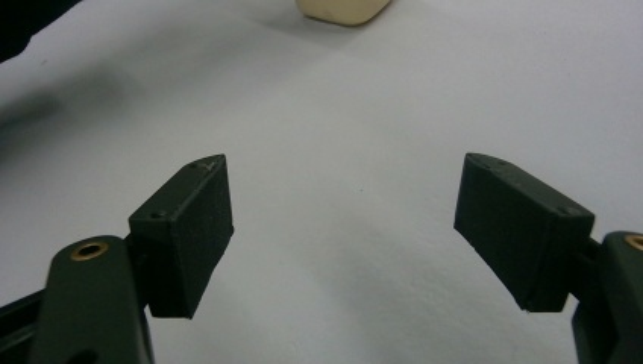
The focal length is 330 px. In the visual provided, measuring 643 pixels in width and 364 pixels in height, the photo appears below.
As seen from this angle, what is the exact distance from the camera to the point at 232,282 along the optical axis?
17.0 cm

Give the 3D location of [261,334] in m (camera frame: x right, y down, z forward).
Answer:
(-0.028, 0.071, 0.153)

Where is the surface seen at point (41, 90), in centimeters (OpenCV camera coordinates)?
(-27.2, -8.9, 31.8)

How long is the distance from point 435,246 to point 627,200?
0.308ft

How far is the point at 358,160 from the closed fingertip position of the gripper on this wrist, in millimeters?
93

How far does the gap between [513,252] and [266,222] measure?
132 millimetres

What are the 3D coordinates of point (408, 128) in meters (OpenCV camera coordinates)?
(0.056, -0.034, 0.210)

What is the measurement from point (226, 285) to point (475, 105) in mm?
185

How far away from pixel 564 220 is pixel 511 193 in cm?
1.4

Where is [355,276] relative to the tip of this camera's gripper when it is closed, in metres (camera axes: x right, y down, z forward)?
(0.008, 0.040, 0.048)

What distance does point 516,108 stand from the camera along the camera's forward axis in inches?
8.04

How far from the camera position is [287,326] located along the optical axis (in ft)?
0.499

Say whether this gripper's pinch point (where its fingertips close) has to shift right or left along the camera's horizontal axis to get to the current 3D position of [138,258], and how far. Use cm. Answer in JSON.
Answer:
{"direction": "left", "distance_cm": 4.8}

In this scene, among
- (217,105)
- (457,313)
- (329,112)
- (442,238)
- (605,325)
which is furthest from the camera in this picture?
(217,105)

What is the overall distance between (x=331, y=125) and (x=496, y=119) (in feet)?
0.339

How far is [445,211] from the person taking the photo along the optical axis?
0.564 ft

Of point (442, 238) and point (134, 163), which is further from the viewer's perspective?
point (134, 163)

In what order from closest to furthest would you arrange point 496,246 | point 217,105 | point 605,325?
point 605,325 < point 496,246 < point 217,105

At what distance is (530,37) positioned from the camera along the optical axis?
0.793 feet

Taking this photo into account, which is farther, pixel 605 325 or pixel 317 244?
pixel 317 244

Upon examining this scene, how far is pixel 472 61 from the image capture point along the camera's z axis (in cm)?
23.7

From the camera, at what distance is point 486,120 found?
20.3 centimetres

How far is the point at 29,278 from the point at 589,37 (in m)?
0.397

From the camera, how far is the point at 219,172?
95mm

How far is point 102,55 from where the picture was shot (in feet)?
1.112

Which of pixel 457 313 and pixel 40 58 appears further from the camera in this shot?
pixel 40 58

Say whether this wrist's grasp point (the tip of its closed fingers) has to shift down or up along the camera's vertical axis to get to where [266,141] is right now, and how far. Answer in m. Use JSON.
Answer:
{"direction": "up", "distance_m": 0.034}
